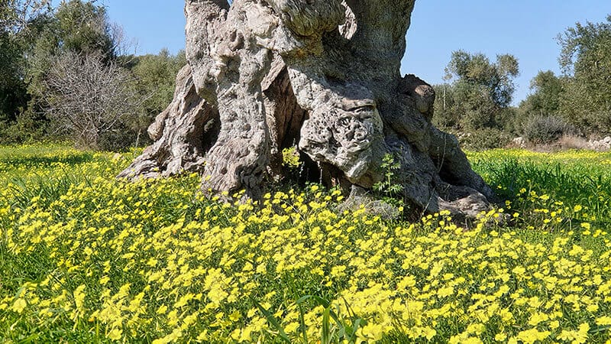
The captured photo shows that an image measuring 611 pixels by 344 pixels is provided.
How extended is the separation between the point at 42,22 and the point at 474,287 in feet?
58.1

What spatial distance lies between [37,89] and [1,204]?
815 inches

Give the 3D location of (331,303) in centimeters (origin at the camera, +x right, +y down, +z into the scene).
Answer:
(16, 82, 345)

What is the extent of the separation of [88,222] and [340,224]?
2851mm

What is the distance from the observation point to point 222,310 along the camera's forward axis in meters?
3.53

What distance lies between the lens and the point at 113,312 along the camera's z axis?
308 centimetres

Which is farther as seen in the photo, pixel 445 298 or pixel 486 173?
pixel 486 173

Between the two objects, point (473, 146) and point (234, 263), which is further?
point (473, 146)

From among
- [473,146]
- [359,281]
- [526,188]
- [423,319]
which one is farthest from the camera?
[473,146]

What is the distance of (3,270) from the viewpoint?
5.11 m

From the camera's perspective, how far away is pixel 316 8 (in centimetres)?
587

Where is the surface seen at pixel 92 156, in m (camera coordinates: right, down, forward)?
(-6.63, -0.49, 17.16)

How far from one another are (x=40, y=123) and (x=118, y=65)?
4.66 meters

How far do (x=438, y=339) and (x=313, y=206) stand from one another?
2988 mm

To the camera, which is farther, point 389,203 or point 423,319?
point 389,203

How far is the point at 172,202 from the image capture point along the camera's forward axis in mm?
6598

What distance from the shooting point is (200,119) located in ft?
29.5

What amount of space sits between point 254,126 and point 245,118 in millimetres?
195

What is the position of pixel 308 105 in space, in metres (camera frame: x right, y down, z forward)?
(0.04, -0.76, 6.34)

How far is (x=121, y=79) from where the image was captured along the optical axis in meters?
21.9

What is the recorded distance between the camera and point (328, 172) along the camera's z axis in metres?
7.09

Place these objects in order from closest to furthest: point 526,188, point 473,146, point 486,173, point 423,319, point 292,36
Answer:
point 423,319 < point 292,36 < point 526,188 < point 486,173 < point 473,146

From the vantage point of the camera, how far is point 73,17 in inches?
1097
